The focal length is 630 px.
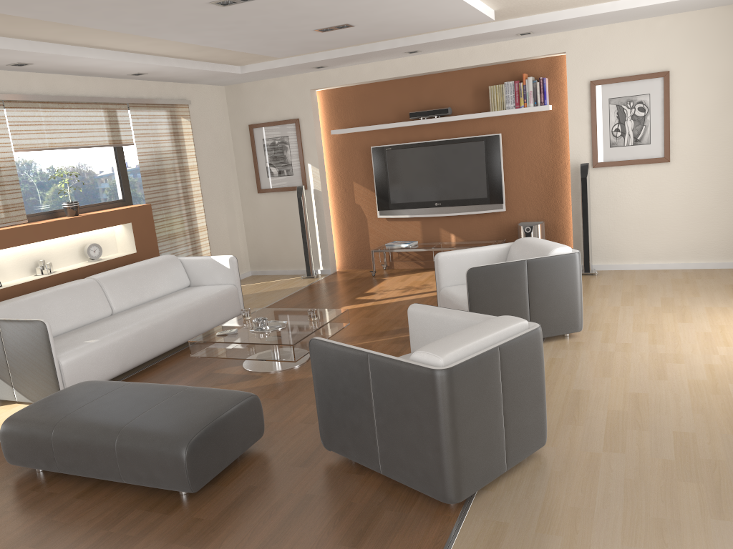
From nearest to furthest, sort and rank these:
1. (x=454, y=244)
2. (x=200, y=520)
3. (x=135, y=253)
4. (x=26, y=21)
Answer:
1. (x=200, y=520)
2. (x=26, y=21)
3. (x=135, y=253)
4. (x=454, y=244)

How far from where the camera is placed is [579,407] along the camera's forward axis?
3620 mm

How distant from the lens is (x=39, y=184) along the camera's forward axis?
19.6 feet

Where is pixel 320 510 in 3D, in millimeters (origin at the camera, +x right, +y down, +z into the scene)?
(-207, 1062, 2850)

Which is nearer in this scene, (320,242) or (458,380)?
(458,380)

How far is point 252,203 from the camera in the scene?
27.7 feet

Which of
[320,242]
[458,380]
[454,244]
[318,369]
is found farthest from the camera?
[320,242]

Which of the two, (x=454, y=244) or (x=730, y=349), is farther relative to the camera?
(x=454, y=244)

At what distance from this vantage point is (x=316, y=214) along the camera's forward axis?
26.6 feet

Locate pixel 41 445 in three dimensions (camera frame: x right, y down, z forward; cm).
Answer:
(-169, 89, 331)

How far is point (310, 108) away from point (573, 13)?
331 cm

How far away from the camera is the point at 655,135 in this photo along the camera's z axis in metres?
6.38

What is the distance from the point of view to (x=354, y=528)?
2.69 metres

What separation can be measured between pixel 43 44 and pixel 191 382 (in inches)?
110

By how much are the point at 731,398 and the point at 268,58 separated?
543 cm

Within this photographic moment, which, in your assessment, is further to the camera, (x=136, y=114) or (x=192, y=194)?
(x=192, y=194)

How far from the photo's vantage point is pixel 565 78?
6.83 metres

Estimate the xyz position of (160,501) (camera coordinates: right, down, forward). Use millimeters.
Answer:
(-995, 1099, 3071)

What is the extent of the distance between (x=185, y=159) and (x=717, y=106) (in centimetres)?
568

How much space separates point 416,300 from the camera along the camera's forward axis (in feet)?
21.0

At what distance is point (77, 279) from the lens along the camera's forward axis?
19.4 ft

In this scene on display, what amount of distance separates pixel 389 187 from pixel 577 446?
16.6 ft

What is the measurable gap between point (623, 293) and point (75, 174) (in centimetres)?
519
